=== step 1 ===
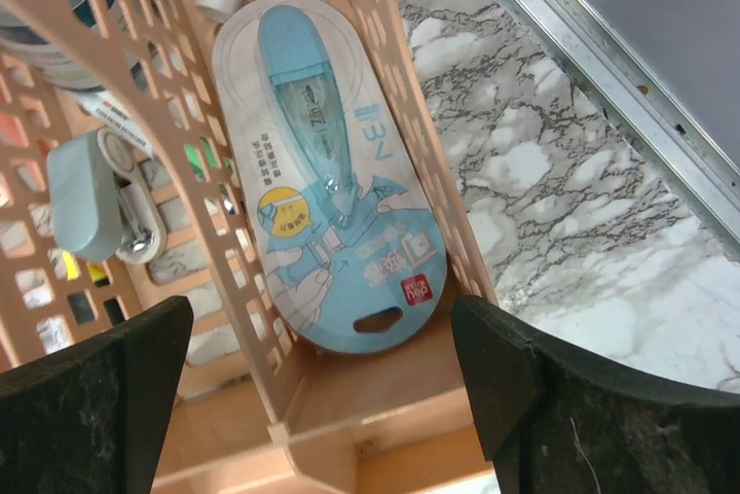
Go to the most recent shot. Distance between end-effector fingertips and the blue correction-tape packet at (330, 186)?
2.5 in

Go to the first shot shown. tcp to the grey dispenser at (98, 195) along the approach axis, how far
2.5 in

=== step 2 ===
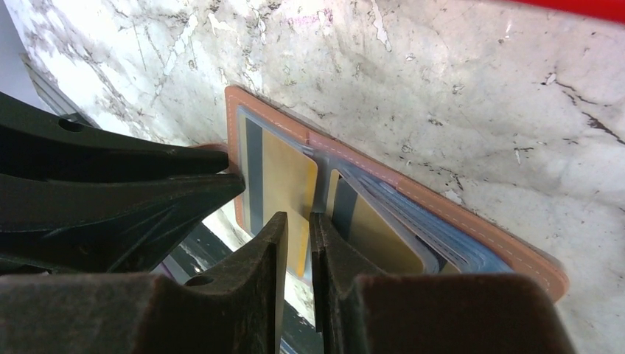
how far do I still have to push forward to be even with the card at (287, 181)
0.7 in

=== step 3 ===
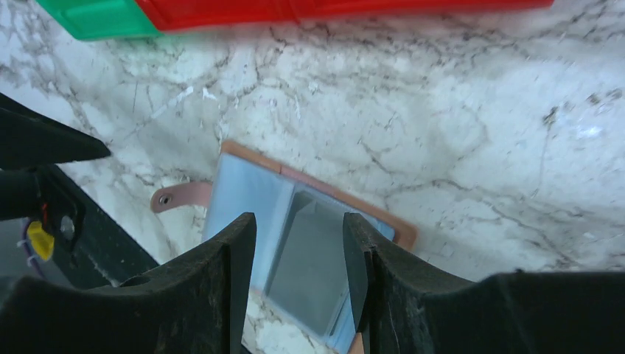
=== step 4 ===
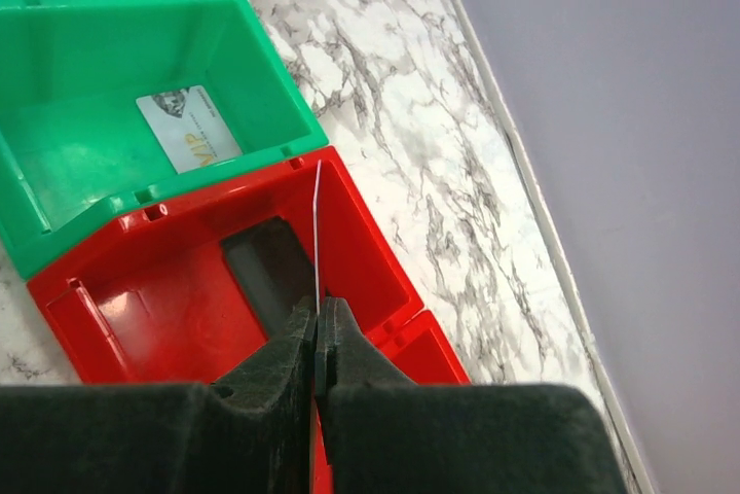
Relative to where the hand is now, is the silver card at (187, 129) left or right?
left

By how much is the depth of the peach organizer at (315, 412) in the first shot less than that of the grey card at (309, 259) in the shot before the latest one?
2.1 in

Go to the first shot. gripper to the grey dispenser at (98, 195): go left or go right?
left

